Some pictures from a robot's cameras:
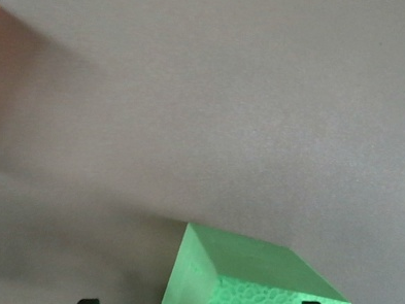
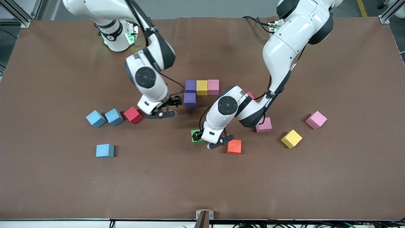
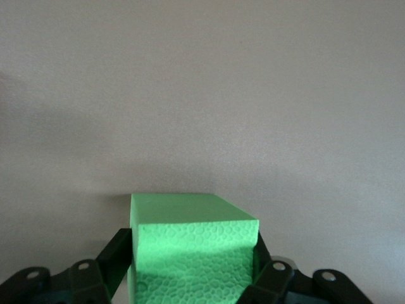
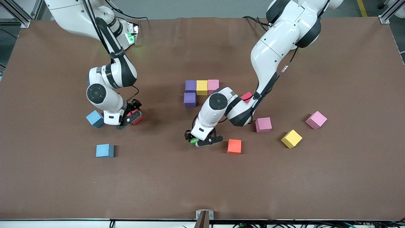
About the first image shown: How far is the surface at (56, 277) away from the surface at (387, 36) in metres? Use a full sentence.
The segment joining the surface at (56, 277) and the surface at (387, 36) has a length of 0.206 m.

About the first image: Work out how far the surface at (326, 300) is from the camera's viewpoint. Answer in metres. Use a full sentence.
The camera sees the surface at (326, 300) at a depth of 0.148 m.

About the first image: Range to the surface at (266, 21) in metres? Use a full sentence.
In camera coordinates, the surface at (266, 21) has a depth of 0.193 m.

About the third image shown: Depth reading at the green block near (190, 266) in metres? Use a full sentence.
Measured from the camera, the green block near (190, 266) is 0.104 m away.

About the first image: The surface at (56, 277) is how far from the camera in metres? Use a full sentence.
The estimated depth of the surface at (56, 277) from the camera is 0.190 m.

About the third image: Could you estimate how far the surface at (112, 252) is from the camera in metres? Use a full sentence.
The z-distance from the camera to the surface at (112, 252) is 0.126 m.

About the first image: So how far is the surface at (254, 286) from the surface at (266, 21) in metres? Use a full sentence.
As the crow flies, the surface at (254, 286) to the surface at (266, 21) is 0.123 m.

